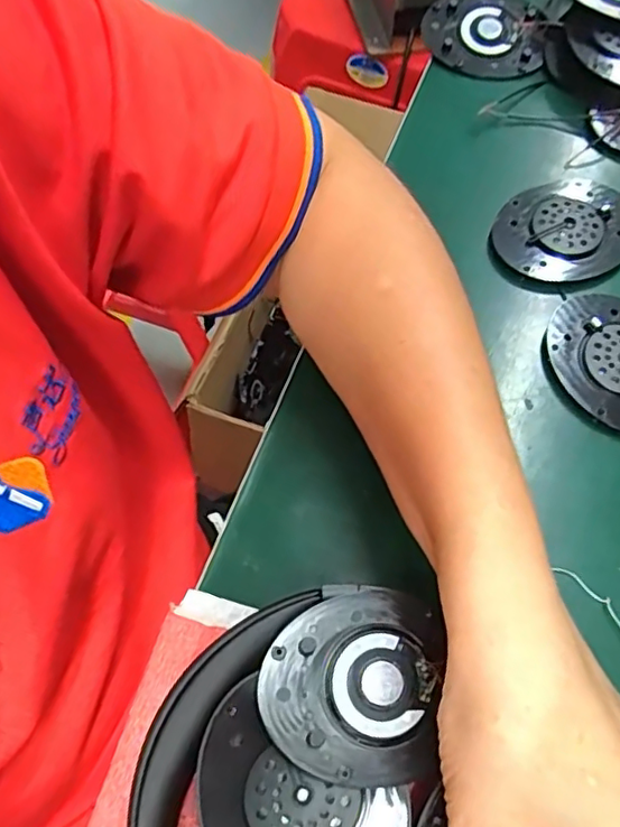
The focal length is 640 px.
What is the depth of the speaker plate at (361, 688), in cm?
23.9
